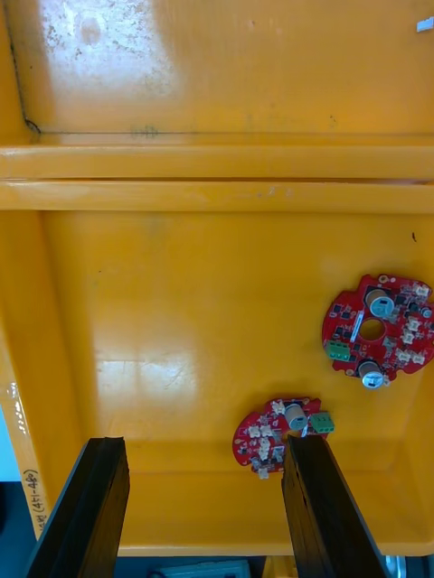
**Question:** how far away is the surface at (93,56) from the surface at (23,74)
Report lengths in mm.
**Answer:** That's roughly 45 millimetres.

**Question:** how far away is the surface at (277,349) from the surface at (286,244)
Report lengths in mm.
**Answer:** That's roughly 90 millimetres.

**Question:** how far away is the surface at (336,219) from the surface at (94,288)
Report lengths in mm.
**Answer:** That's roughly 185 millimetres.

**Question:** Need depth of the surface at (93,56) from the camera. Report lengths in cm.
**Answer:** Close to 21.0 centimetres.

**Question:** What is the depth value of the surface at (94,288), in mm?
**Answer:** I'd say 270 millimetres.

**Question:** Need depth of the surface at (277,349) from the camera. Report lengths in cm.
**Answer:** 29.3 centimetres or so.

